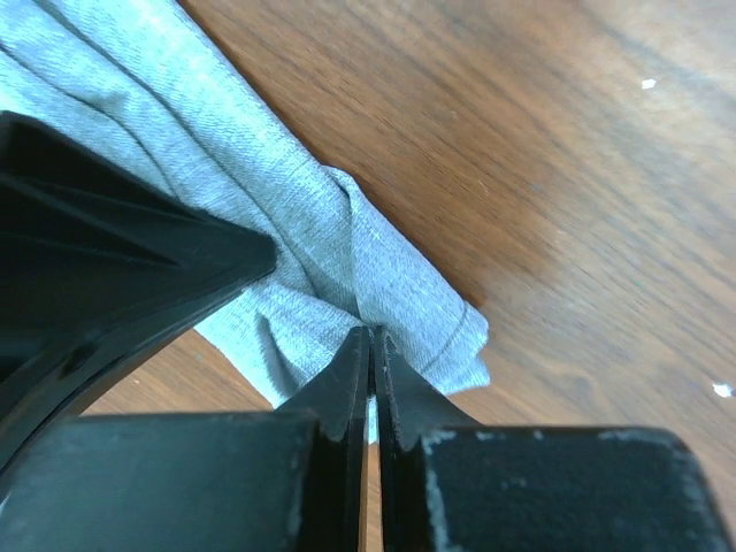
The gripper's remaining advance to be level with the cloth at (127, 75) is 0.07 metres.
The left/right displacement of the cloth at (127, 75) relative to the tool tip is 0.08 metres left.
